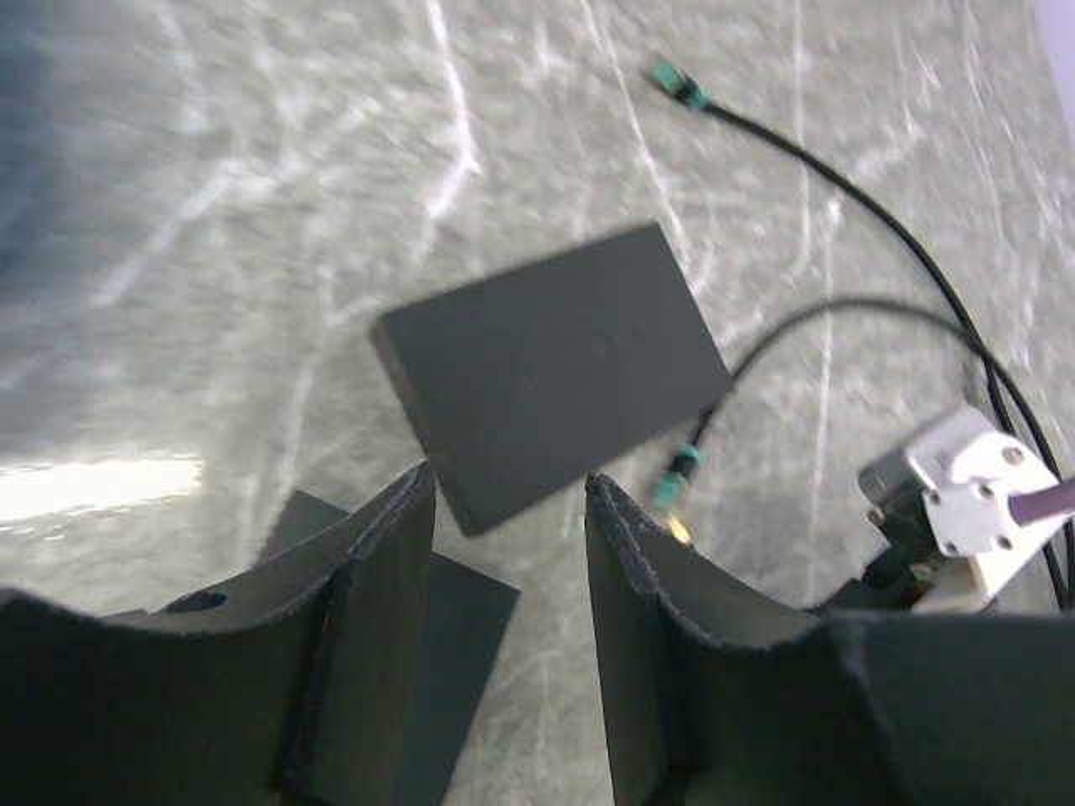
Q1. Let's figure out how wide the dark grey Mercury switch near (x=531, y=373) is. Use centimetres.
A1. 9.7

